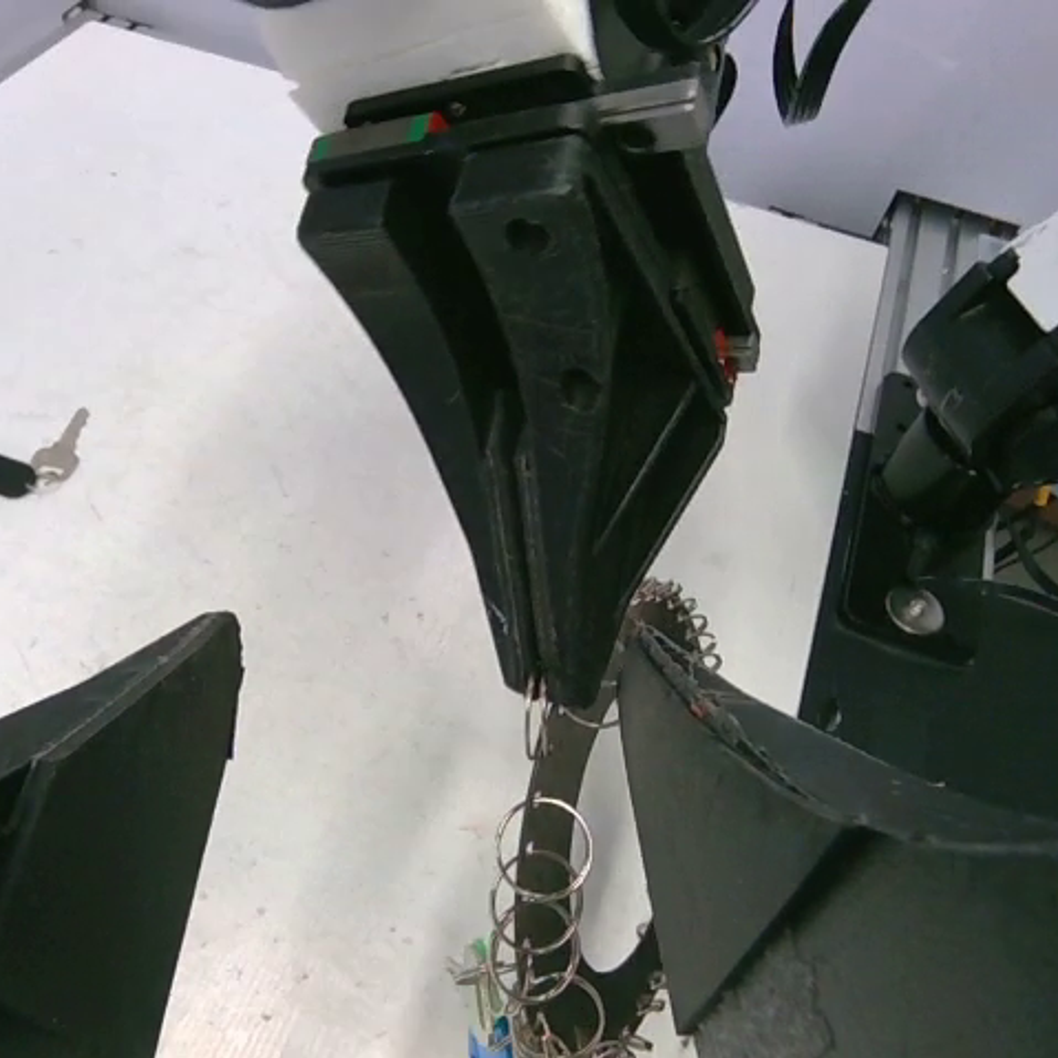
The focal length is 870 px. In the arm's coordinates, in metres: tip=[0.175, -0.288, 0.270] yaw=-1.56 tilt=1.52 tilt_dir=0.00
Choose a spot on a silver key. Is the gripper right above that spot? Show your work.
Silver key: at (54, 462)
Spot straight below the gripper: (412, 947)
Offset right in the image ≈ -0.210 m
Offset up in the image ≈ 0.244 m
Image right, in the arm's axes = (cos(yaw), sin(yaw)) = (cos(-1.56), sin(-1.56)) = (0.011, -1.000)
Image up, in the arm's axes = (-sin(yaw), cos(yaw)) = (1.000, 0.011)
Move = offset right * image right + offset up * image up = -0.210 * (0.011, -1.000) + 0.244 * (1.000, 0.011) = (0.242, 0.213) m
Target = tip + move = (0.175, -0.288) + (0.242, 0.213) = (0.417, -0.075) m
Length of the move = sqrt(0.242^2 + 0.213^2) = 0.322 m
Lined up (within 0.02 m)? 0.322 >= 0.02, so no
